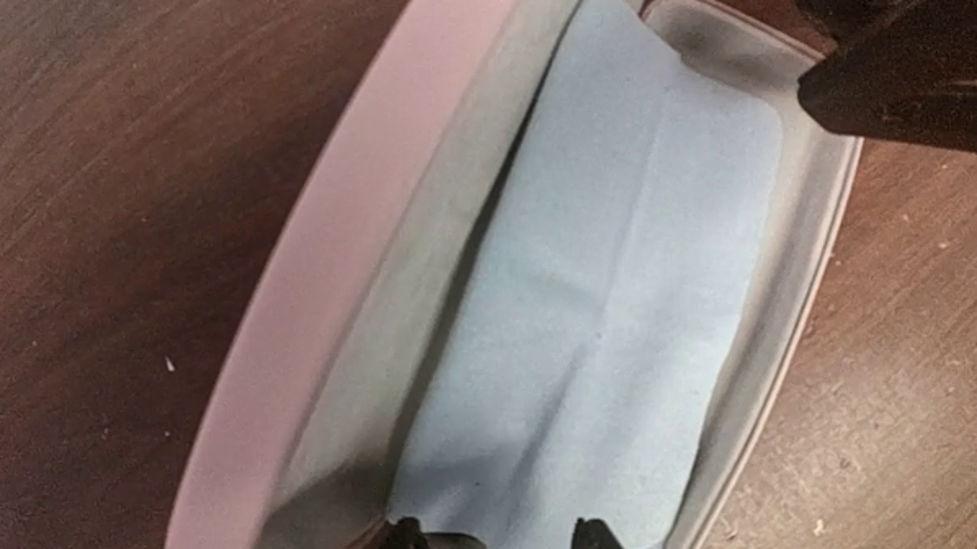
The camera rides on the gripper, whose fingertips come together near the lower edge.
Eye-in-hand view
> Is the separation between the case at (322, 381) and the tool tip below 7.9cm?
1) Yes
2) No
1
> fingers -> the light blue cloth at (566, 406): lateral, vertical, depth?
1.5cm right, 0.7cm up, 3.4cm forward.
